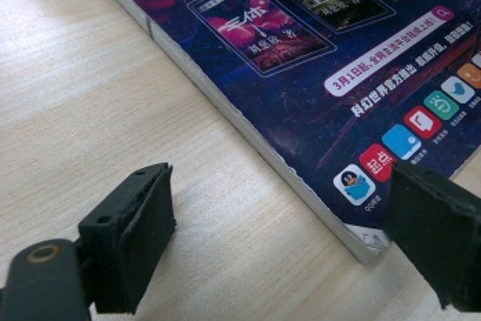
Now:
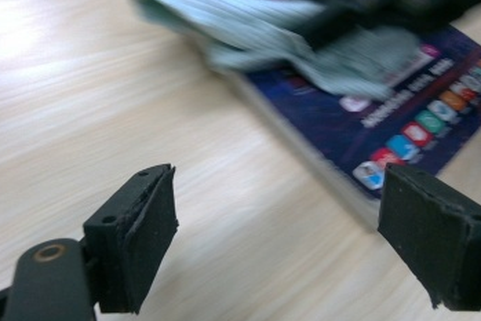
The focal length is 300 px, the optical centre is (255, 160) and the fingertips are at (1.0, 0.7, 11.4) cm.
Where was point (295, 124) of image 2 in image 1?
[251, 118]
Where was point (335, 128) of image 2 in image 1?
[314, 120]
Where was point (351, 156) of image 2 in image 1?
[332, 157]
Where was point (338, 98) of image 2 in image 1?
[322, 78]
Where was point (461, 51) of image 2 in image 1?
out of view
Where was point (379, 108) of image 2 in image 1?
[377, 89]
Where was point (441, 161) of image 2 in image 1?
[455, 158]
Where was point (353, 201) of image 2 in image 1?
[330, 220]
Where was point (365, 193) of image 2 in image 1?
[348, 209]
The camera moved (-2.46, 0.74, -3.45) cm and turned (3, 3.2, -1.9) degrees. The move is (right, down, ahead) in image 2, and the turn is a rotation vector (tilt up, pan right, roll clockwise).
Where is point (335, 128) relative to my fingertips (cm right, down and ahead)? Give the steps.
Match in image 1: (314, 120)
Lens distortion: small
With the camera's turn undone = (314, 120) rotated by (-3, -3.2, 1.9) degrees = (298, 138)
Shift in x = 298 − 335 = -37 px
Pixels from centre = 298 − 255 = 43 px
Depth = (focal length × move right − pixels from centre × move ahead) / shift = (300 × (-2.46) − 43 × (-3.45)) / (-37) = (-738 − (-148.35)) / (-37) = -589.65 / (-37) = 15.9 cm
Right of the camera = (x − centre x) × depth / focal length = (335 − 255) × 15.9 / 300 = 4.2 cm
Down from the camera = (y − centre y) × depth / focal length = (128 − 160) × 15.9 / 300 = -1.7 cm
Offset = (right, down, depth) − fingertips = (4.2, -1.7, 15.9) − (1.0, 0.7, 11.4) = (3.2, -2.4, 4.5) cm
Would closing now pinch that exact spot? no
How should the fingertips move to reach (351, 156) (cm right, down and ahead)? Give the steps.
Match in image 1: (332, 157)
Lens distortion: small
With the camera's turn undone = (332, 157) rotated by (-3, -3.2, 1.9) degrees = (314, 175)
Shift in x = 314 − 351 = -37 px
Pixels from centre = 314 − 255 = 59 px
Depth = (focal length × move right − pixels from centre × move ahead) / shift = (300 × (-2.46) − 59 × (-3.45)) / (-37) = (-738 − (-203.55)) / (-37) = -534.45 / (-37) = 14.4 cm
Right of the camera = (x − centre x) × depth / focal length = (351 − 255) × 14.4 / 300 = 4.6 cm
Down from the camera = (y − centre y) × depth / focal length = (156 − 160) × 14.4 / 300 = -0.2 cm
Offset = (right, down, depth) − fingertips = (4.6, -0.2, 14.4) − (1.0, 0.7, 11.4) = (3.6, -0.9, 3.0) cm
Would closing now pinch that exact spot? no
